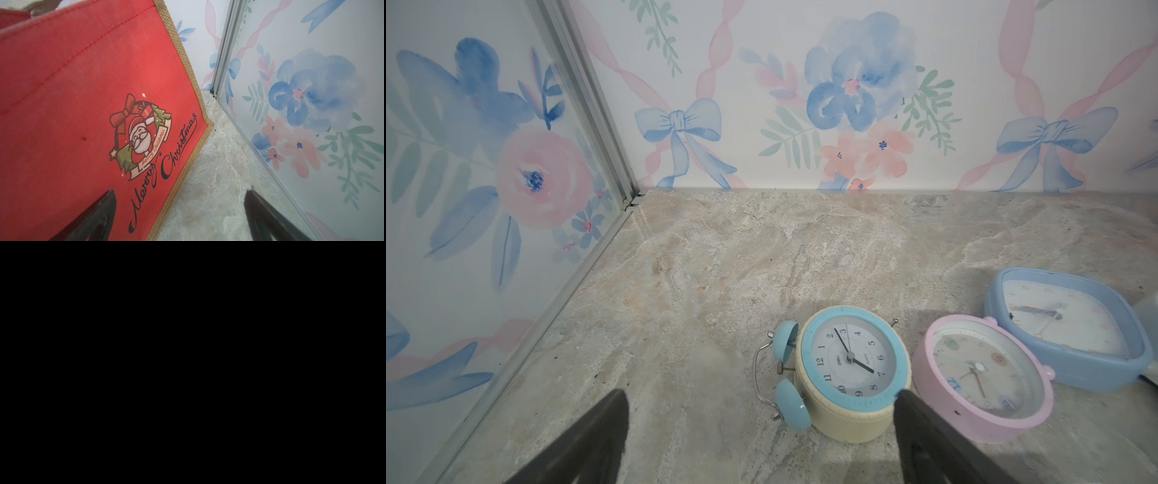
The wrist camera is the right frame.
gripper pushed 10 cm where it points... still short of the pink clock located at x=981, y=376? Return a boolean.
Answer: false
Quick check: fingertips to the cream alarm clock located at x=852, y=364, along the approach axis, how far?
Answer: approx. 81 mm
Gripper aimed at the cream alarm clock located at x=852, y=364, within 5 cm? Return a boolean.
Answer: false
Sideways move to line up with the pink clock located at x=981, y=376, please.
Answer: right 168 mm
